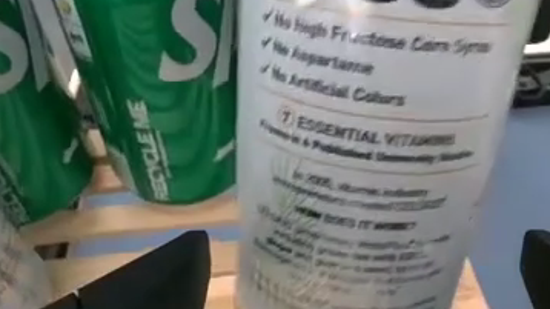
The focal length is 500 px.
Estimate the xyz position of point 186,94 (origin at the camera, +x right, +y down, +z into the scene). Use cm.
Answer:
(-3.2, -2.2, 18.7)

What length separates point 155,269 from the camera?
0.280 feet

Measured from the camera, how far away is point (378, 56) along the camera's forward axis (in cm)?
7.8

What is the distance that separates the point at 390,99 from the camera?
0.08 metres

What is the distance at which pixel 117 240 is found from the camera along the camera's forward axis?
0.743 feet

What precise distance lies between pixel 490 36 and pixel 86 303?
74 millimetres

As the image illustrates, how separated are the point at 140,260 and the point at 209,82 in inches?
4.24

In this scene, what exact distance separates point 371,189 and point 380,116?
0.01m

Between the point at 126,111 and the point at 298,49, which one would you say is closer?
the point at 298,49

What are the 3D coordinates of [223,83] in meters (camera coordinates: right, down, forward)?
(-0.019, -0.027, 0.194)

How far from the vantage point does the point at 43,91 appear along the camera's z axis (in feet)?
0.66

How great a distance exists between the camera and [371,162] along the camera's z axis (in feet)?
0.28

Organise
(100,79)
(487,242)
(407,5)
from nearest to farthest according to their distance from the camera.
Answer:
(407,5) → (100,79) → (487,242)

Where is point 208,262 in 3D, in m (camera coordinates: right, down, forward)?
(-0.014, 0.023, 0.106)

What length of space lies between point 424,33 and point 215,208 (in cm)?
16.9

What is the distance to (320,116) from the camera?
0.274 ft

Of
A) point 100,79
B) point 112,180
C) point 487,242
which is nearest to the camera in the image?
point 100,79

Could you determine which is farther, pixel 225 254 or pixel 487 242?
pixel 487 242

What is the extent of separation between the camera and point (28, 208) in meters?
0.22

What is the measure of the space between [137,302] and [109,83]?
0.422ft

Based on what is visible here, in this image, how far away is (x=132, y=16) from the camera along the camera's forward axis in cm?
16.6

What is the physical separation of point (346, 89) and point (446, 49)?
0.02 meters

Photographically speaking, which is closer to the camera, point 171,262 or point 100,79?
point 171,262
